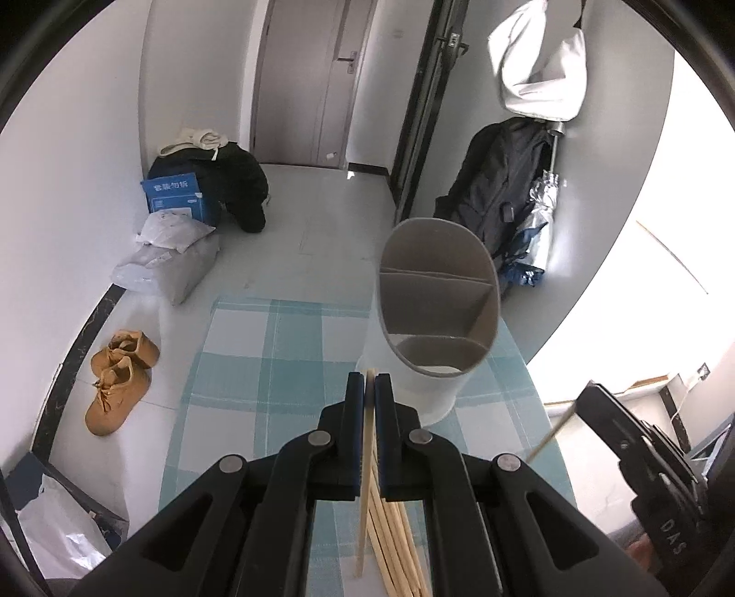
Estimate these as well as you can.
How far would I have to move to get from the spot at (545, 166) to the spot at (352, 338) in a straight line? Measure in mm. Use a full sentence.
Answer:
A straight line from the spot at (545, 166) to the spot at (352, 338) would be 476 millimeters long.
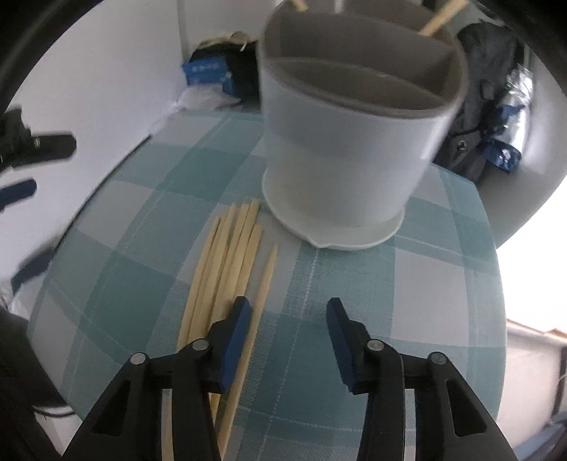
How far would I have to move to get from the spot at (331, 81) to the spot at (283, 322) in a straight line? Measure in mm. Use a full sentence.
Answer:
A straight line from the spot at (331, 81) to the spot at (283, 322) would be 130 millimeters long.
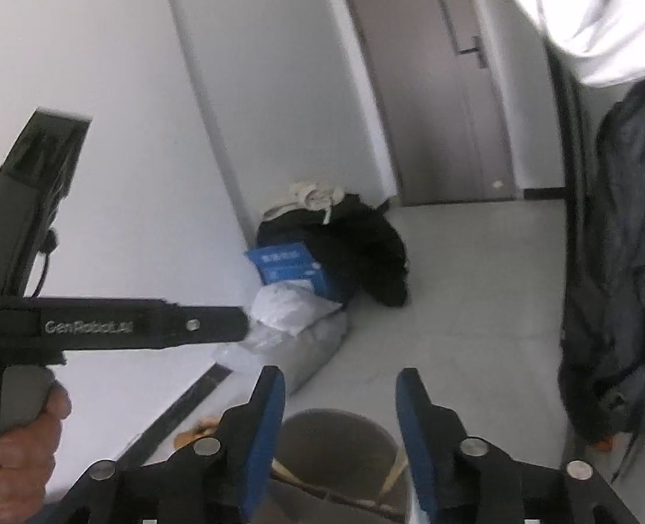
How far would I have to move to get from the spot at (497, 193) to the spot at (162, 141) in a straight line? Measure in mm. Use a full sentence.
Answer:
A straight line from the spot at (497, 193) to the spot at (162, 141) would be 2023 millimeters long.
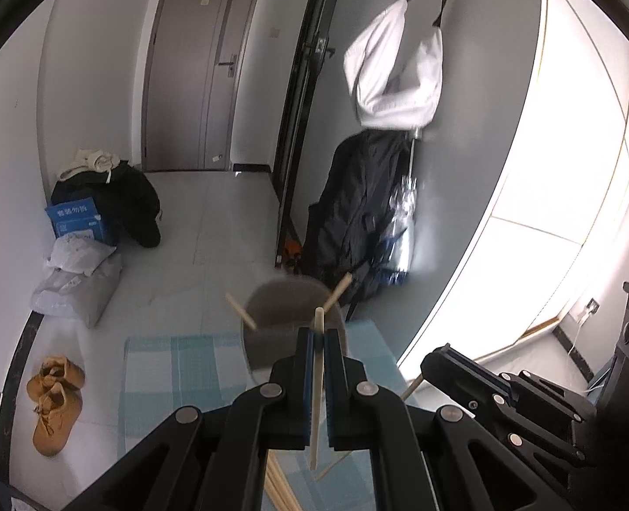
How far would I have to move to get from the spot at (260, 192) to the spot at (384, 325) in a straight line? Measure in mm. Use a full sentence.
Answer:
A straight line from the spot at (260, 192) to the spot at (384, 325) would be 1626 millimeters long.
